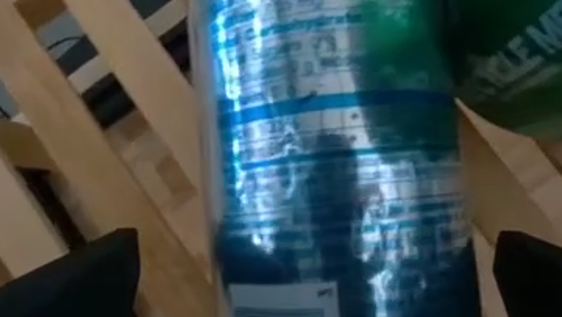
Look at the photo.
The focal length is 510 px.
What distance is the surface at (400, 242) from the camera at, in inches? 3.1 inches
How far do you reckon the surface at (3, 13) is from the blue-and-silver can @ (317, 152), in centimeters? 11.2 centimeters
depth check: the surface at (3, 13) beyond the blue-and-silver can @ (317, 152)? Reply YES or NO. YES
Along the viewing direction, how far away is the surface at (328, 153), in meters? 0.080 meters
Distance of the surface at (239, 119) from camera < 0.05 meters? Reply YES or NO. NO
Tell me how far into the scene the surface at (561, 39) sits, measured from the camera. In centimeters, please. 7.5 centimeters
